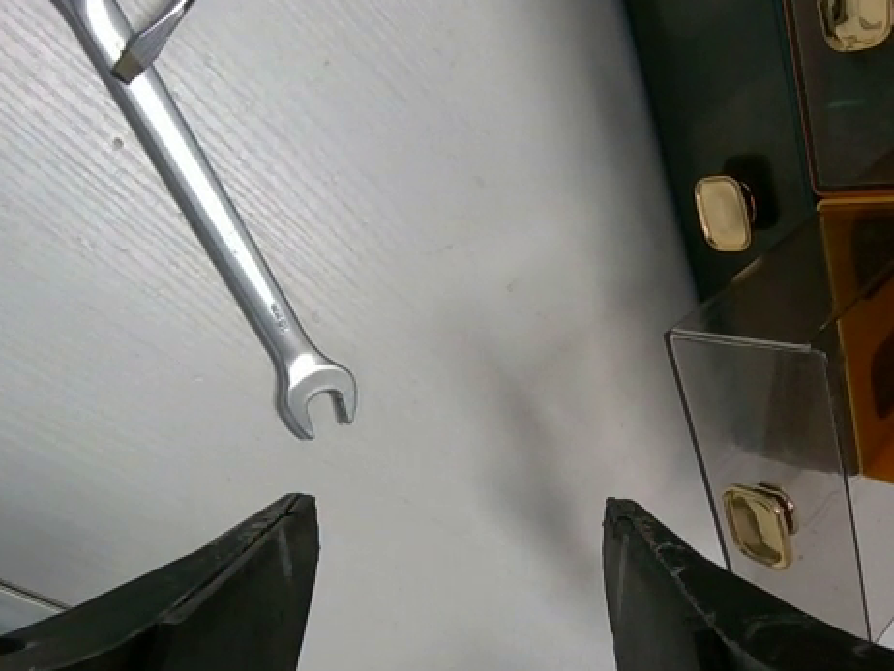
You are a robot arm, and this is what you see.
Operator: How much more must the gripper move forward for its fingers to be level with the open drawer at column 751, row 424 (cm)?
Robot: approx. 10.2 cm
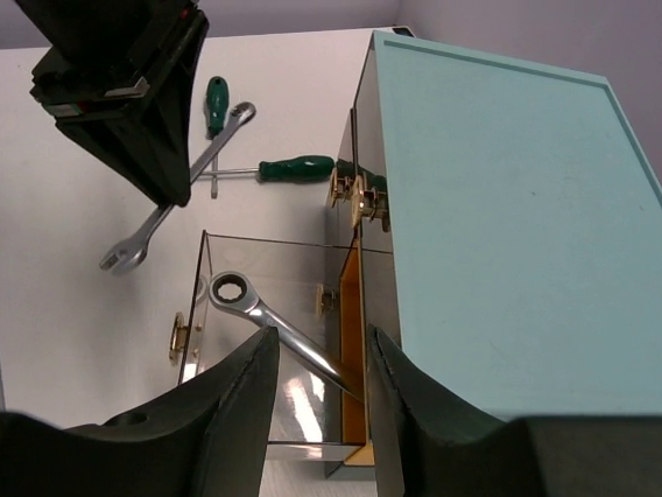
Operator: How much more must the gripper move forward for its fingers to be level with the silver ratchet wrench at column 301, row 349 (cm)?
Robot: approx. 11.7 cm
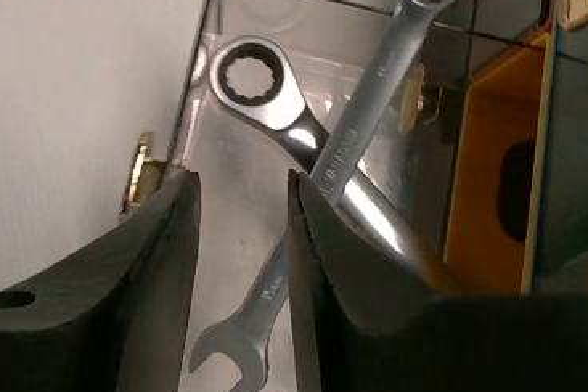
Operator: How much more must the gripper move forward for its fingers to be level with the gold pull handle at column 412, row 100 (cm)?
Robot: approx. 13.5 cm
